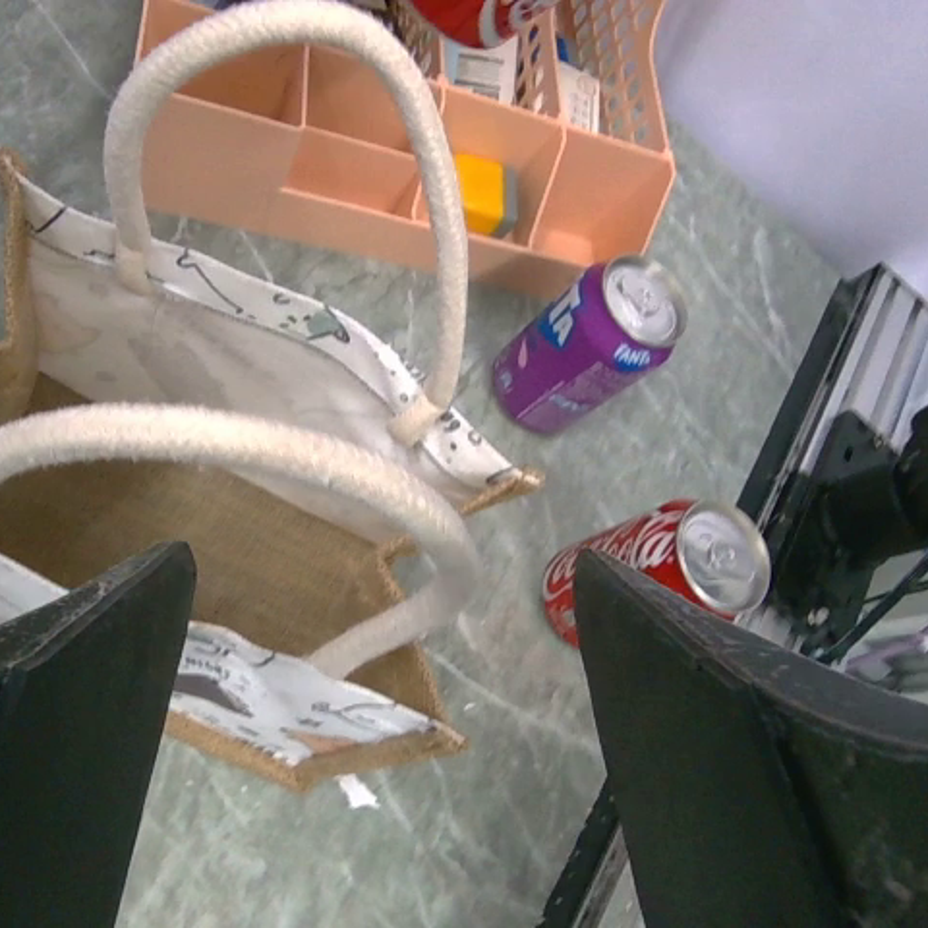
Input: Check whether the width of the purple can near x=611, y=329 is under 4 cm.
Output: no
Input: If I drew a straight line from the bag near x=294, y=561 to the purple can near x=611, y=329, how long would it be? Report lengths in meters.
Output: Just about 0.200 m.
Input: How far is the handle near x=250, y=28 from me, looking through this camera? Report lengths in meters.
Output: Somewhere near 0.173 m.
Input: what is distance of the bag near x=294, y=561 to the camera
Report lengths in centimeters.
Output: Maybe 39.2 cm.
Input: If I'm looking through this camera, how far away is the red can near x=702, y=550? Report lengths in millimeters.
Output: It's about 350 mm away.
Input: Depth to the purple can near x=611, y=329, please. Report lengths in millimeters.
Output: Close to 382 mm.
